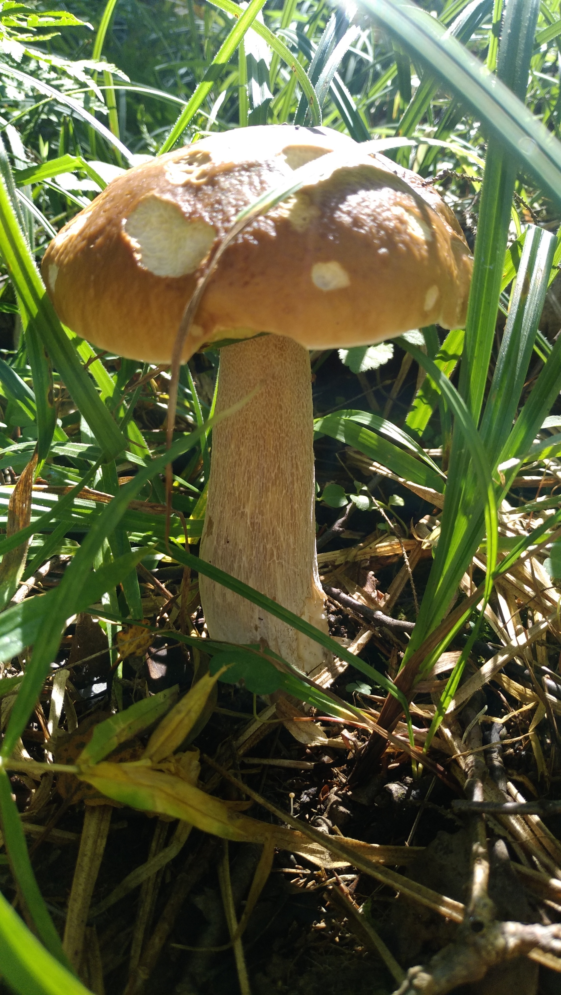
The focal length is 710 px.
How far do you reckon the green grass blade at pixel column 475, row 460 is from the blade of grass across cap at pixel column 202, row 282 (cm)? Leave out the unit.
7.7
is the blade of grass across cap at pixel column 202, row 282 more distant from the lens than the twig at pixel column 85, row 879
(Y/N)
N
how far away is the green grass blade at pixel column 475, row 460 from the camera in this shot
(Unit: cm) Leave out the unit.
17.1
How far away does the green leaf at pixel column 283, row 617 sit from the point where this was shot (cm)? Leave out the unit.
20.1
